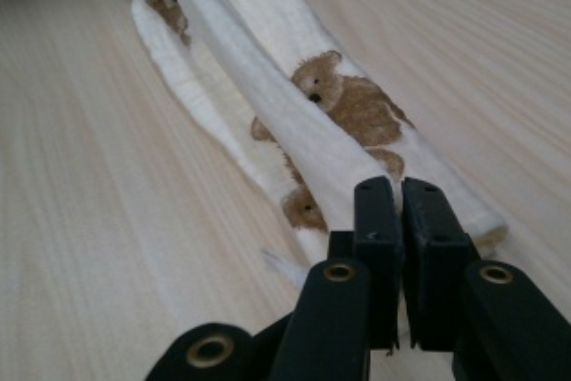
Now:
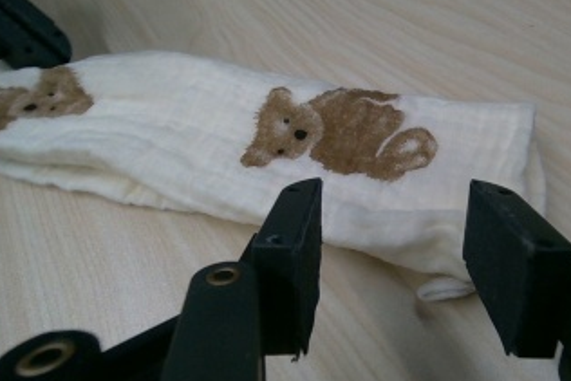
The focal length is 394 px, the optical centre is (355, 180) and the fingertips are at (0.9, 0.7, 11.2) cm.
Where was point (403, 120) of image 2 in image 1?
[454, 6]
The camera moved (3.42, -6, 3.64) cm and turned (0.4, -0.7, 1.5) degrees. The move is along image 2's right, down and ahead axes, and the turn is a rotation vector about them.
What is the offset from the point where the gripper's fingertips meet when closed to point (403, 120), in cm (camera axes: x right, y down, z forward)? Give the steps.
Match in image 1: (454, 6)
Lens distortion: small
With the camera's turn undone = (454, 6) rotated by (-0.4, 0.7, -1.5) degrees = (454, 6)
Shift in y = 6 − 120 = -114 px
Pixels from centre = 6 − 180 = -174 px
Depth = (focal length × move down − pixels from centre × move ahead) ÷ shift = (394 × (-6) − (-174) × 3.64) ÷ (-114) = (-2364 − (-633.36)) ÷ (-114) = -1730.64 ÷ (-114) = 15.2 cm
Right of the camera = (x − centre x) × depth ÷ focal length = (403 − 355) × 15.2 ÷ 394 = 1.9 cm
Down from the camera = (y − centre y) × depth ÷ focal length = (120 − 180) × 15.2 ÷ 394 = -2.3 cm
From the fingertips = (right, down, depth) − fingertips = (1.9, -2.3, 15.2) − (0.9, 0.7, 11.2) = (1.0, -3.0, 4.0) cm
Between the fingers? no
